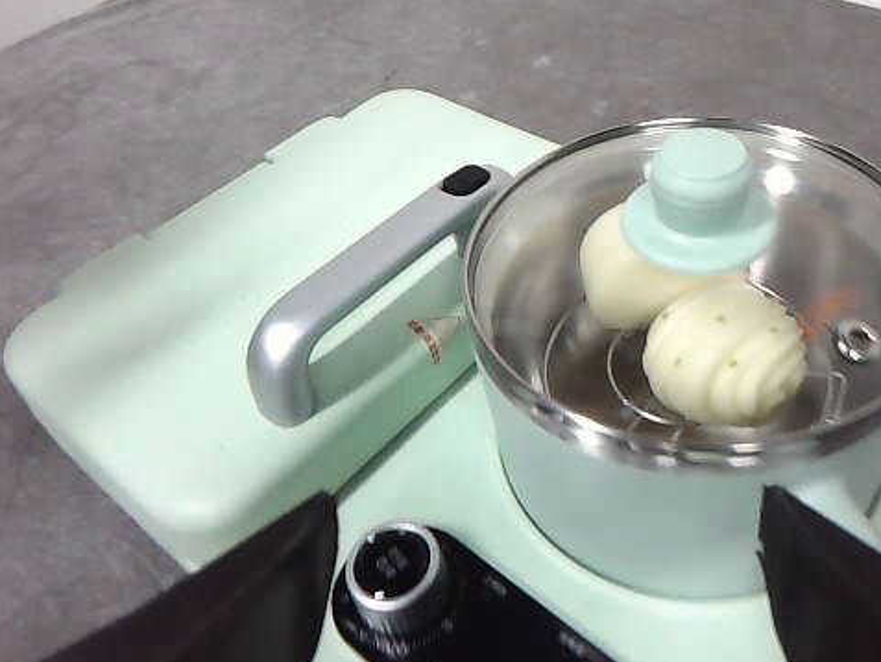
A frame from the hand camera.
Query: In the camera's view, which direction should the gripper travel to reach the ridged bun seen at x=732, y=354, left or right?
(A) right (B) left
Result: (A) right
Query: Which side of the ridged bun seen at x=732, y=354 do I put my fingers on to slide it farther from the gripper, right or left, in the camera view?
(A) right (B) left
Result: (B) left
